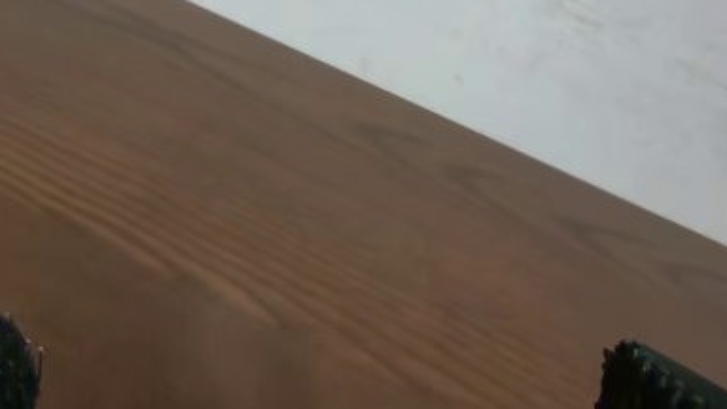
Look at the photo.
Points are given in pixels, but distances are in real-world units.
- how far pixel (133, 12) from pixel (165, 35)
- 4.0 centimetres
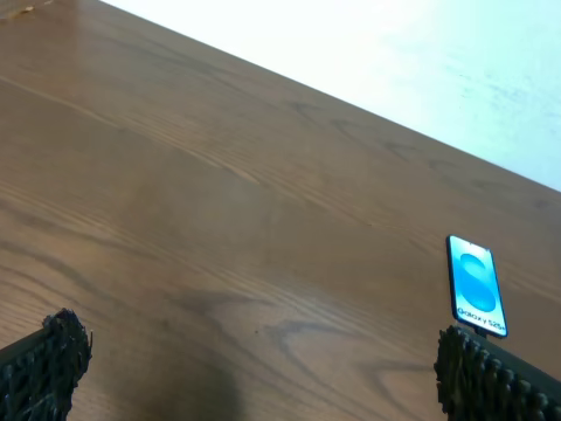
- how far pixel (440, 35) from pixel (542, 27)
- 15.9 centimetres
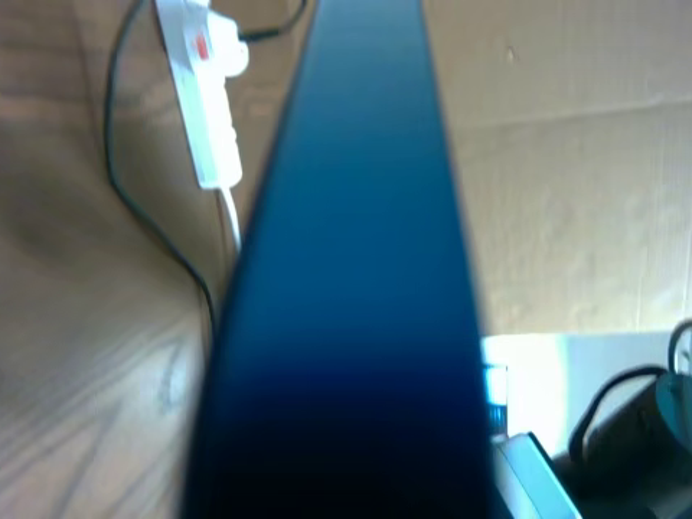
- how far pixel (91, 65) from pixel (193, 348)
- 23.8 centimetres
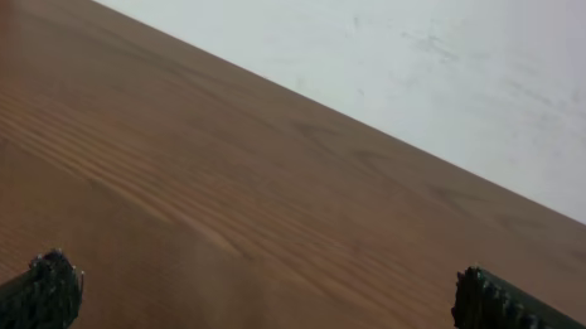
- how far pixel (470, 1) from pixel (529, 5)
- 6.8 centimetres
